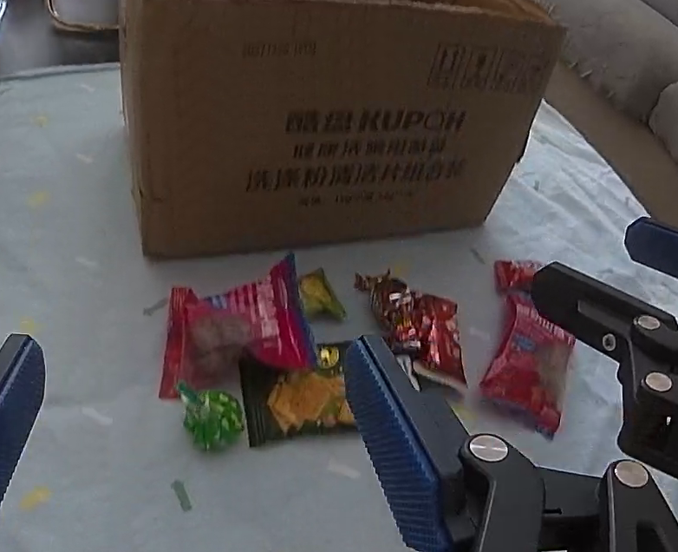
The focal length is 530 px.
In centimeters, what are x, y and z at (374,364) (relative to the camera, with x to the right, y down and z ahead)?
(0.8, 1.8, 10.8)

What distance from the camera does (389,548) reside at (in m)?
0.21

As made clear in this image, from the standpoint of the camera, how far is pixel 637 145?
93.6cm

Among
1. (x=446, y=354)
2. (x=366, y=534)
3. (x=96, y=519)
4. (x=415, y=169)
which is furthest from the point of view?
(x=415, y=169)

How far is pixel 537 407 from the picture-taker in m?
0.27

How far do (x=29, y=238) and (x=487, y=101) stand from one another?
269 mm

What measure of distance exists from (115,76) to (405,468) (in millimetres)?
414

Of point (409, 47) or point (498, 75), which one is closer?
point (409, 47)

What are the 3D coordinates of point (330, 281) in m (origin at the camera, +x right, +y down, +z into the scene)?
(-0.005, 0.003, 0.302)

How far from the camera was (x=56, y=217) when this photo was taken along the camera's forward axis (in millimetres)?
282

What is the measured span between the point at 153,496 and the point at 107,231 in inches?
6.25

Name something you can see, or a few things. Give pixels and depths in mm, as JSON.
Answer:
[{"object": "dark green cracker packet", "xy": [296, 401], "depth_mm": 237}, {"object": "red packet", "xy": [253, 327], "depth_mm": 226}, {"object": "open cardboard box", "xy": [314, 110], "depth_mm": 237}, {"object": "green lollipop", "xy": [214, 418], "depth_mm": 209}]

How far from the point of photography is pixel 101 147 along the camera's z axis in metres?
0.33

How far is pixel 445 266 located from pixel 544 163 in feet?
0.61

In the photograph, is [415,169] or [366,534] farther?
[415,169]

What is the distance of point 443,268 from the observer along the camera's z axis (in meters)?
0.33

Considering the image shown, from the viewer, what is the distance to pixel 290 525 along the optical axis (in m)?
0.21

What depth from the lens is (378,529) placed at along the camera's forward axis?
216 mm
